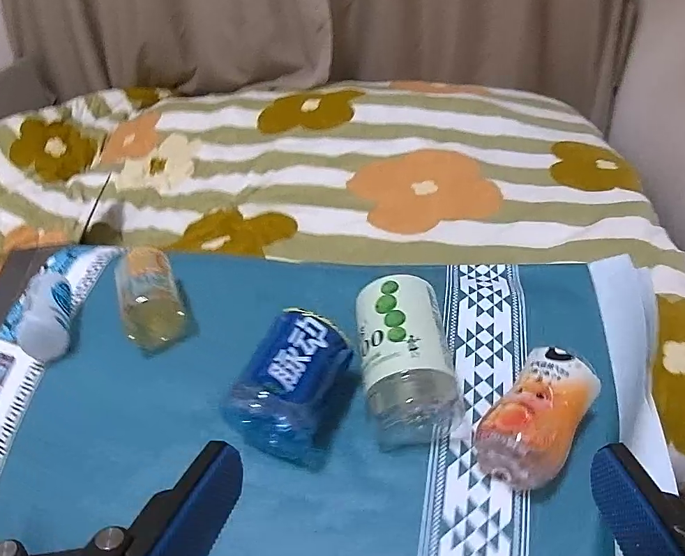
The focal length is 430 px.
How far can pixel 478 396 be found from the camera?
0.297m

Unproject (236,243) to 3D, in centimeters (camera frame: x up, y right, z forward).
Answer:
(6.4, -19.1, 75.2)

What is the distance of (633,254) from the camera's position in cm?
56.5

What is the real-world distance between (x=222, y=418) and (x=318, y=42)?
112.9 centimetres

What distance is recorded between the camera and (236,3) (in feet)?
3.722

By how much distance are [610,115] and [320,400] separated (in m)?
1.345

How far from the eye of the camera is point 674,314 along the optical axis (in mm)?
436

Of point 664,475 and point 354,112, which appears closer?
point 664,475

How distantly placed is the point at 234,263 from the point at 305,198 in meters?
0.412

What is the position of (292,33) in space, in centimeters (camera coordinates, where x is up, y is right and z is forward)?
(76.3, -18.2, 118.1)

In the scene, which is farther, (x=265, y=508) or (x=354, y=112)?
(x=354, y=112)

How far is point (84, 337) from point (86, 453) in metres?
0.135

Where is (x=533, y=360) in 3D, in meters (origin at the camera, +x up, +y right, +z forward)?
(-0.054, 0.126, 0.260)

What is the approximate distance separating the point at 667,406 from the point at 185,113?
132.2 cm

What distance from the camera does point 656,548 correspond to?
0.056 metres

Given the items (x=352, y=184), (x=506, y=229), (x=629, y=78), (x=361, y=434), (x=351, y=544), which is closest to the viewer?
(x=351, y=544)

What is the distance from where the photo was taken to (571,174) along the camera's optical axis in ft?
2.582

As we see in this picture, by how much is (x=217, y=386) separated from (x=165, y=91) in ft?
4.933

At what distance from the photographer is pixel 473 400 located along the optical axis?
0.296 meters

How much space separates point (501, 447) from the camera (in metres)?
0.223

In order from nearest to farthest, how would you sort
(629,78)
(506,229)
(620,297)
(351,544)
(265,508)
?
(351,544) < (265,508) < (620,297) < (506,229) < (629,78)

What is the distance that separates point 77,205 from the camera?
95.7 cm
